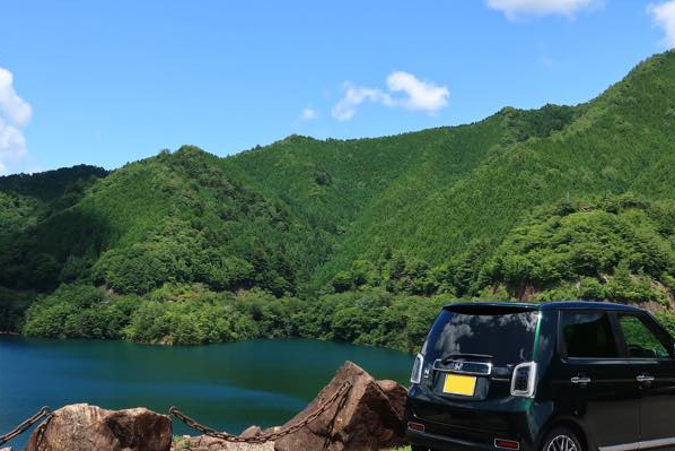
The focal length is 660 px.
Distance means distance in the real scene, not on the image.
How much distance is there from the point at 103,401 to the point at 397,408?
5548 cm

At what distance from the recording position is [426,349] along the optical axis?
8304mm

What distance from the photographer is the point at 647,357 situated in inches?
333

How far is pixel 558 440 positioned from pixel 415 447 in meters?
1.99

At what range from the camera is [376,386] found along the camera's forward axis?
36.1 feet

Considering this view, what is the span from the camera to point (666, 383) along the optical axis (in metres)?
8.48

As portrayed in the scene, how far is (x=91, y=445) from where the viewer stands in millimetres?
8756

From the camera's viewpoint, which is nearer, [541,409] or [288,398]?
[541,409]

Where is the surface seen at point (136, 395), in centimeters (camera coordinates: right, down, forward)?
(-1970, 1658, 6472)

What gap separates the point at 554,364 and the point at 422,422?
1.77m

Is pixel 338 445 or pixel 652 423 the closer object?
pixel 652 423

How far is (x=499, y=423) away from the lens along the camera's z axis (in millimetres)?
7174

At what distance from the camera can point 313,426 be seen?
11.3 metres

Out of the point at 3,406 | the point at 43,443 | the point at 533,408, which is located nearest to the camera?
the point at 533,408

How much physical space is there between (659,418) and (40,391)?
70062 millimetres

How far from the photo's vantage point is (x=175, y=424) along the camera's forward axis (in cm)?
4507

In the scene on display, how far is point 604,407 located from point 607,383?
28cm

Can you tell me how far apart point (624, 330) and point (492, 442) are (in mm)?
2515

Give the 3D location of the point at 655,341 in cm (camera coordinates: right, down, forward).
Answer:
(422, 155, 883)

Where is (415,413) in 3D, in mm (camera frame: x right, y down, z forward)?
(969, 2319, 8192)

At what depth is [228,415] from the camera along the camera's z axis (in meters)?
54.4

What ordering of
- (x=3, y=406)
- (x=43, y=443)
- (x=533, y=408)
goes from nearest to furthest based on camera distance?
(x=533, y=408)
(x=43, y=443)
(x=3, y=406)

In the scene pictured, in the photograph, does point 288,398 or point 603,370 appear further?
point 288,398
